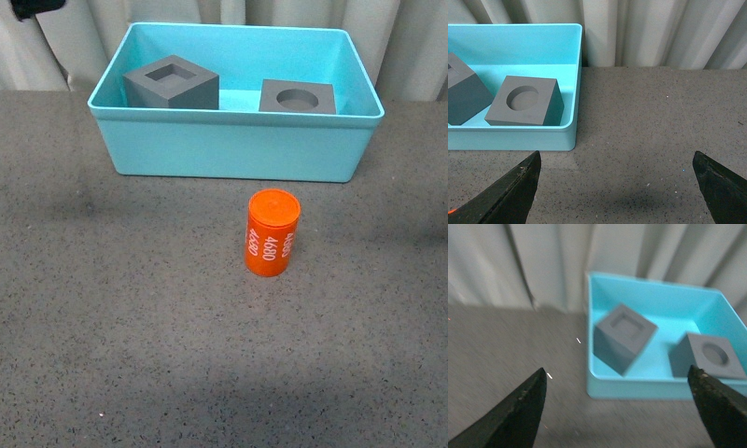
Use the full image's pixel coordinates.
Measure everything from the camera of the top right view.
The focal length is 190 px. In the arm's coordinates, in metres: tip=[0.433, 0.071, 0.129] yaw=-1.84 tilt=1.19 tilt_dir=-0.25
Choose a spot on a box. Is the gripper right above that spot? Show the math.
Box: at (571, 135)
Spot straight below the gripper: (609, 220)
Error right in the image ≈ -0.054 m
Error up in the image ≈ 0.099 m
Image right, in the arm's axes = (cos(yaw), sin(yaw)) = (cos(-1.84), sin(-1.84)) = (-0.266, -0.964)
Image up, in the arm's axes = (-sin(yaw), cos(yaw)) = (0.964, -0.266)
Move = error right × image right + error up × image up = -0.054 × (-0.266, -0.964) + 0.099 × (0.964, -0.266) = (0.110, 0.026) m
Goal = tip + move = (0.433, 0.071) + (0.110, 0.026) = (0.543, 0.097) m
Length of the move = √(0.110² + 0.026²) = 0.113 m
Lined up (within 0.02 m)? 0.113 ≥ 0.02, so no
